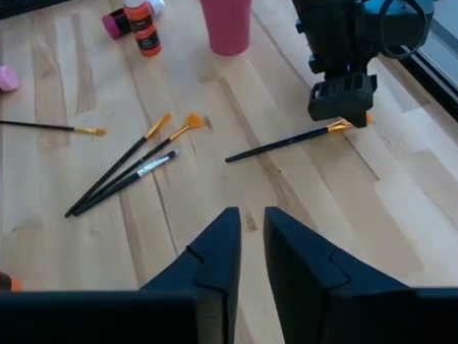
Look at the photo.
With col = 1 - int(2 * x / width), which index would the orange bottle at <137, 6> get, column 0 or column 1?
column 1
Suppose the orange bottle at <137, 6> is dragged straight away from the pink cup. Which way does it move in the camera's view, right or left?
left
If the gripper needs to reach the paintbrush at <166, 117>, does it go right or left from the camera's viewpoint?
left
